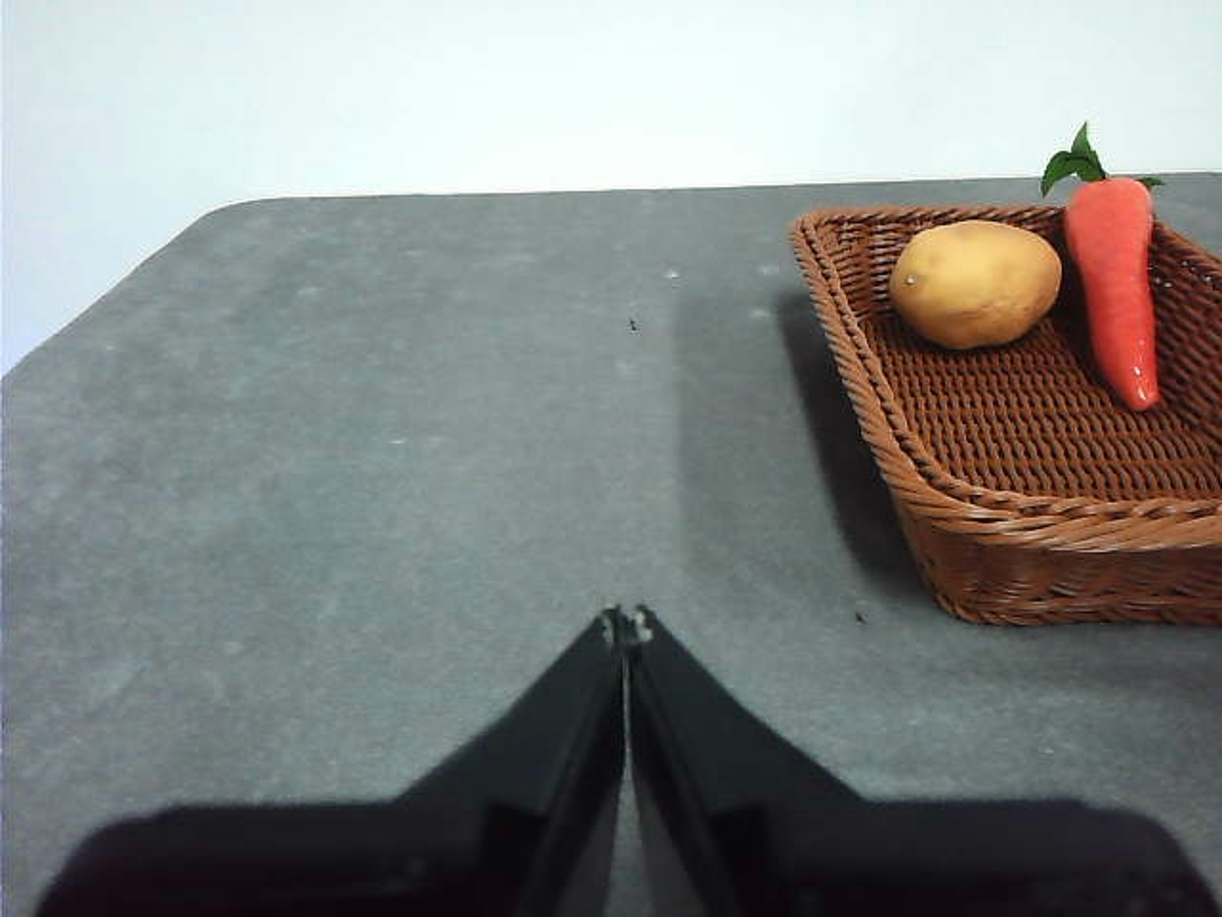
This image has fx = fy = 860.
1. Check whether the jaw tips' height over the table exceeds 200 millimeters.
nope
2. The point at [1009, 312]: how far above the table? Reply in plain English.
Its height is 41 millimeters.
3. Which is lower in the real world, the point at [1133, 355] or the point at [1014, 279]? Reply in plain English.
It's the point at [1133, 355].
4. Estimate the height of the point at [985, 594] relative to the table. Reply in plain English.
It's 18 millimeters up.
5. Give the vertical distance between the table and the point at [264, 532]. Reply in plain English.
Its height is 0 millimeters.
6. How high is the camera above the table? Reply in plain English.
The camera is at 212 millimeters.
